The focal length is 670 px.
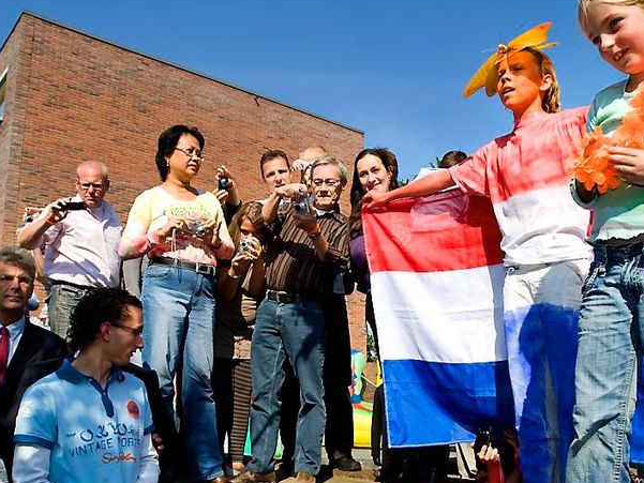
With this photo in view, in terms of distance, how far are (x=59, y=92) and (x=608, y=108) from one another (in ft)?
62.8

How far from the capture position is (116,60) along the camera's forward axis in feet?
68.0

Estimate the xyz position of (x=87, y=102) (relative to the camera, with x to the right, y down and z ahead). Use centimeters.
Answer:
(-673, -398, 1975)

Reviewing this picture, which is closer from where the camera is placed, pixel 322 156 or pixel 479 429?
pixel 479 429

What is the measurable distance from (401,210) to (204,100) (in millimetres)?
19967

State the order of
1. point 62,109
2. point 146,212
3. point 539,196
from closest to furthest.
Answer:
1. point 539,196
2. point 146,212
3. point 62,109

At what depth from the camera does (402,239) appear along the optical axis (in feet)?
12.9

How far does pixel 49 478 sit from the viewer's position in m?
3.03

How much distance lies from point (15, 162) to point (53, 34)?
399 cm

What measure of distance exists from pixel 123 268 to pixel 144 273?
1.36 meters

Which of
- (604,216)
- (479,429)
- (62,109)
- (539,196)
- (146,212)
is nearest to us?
(604,216)

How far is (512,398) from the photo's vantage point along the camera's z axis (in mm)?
3362

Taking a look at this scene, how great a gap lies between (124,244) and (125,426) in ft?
4.72

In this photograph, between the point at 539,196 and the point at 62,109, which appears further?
the point at 62,109

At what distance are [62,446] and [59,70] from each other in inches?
721

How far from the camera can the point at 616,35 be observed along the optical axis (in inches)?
93.8

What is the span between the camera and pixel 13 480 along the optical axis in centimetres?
298

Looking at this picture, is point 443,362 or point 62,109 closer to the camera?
point 443,362

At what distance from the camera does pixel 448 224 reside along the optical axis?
380 cm

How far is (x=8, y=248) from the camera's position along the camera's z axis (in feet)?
13.7

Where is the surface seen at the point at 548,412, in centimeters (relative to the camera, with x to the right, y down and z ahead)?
(96, 73, 278)

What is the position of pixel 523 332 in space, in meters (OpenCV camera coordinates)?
(0.89, 0.40, 2.92)

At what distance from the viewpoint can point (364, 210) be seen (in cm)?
400
